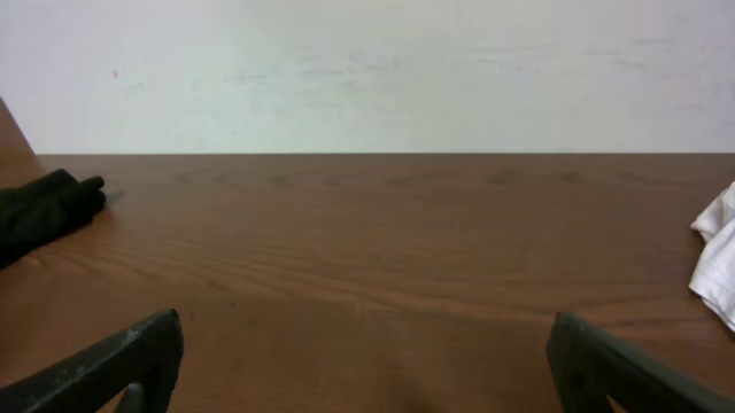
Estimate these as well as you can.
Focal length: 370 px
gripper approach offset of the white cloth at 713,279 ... 17 cm
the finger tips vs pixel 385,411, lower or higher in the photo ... Higher
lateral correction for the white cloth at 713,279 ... Right
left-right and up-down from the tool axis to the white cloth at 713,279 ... 27 cm right, then 10 cm down
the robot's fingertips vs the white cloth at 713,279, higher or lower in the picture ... Lower
